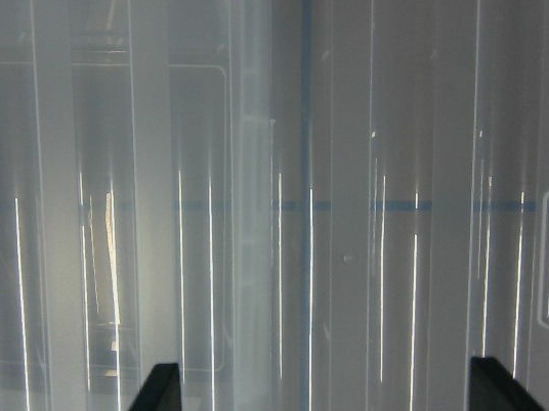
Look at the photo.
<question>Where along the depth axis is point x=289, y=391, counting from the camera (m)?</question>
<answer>0.498 m</answer>
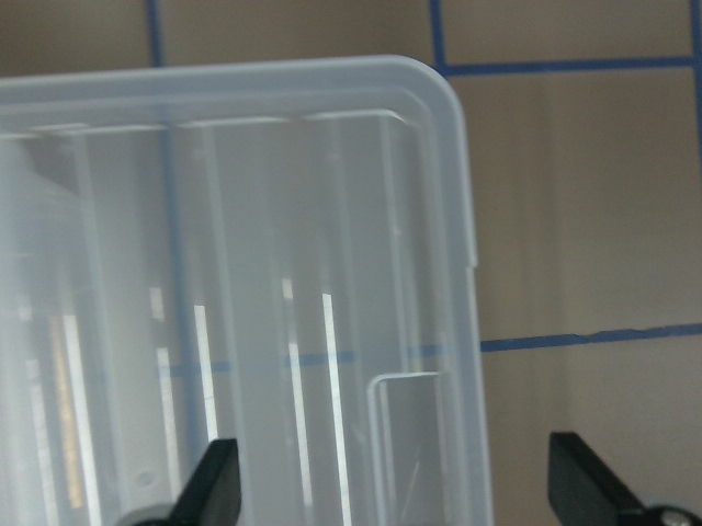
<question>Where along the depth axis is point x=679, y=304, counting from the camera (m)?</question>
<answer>0.458 m</answer>
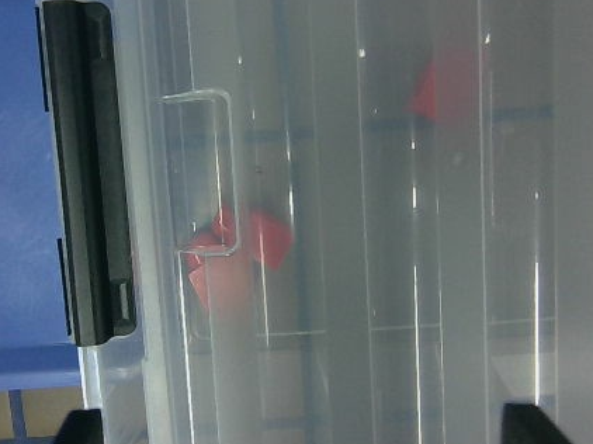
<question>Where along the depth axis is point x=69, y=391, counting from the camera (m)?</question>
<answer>0.522 m</answer>
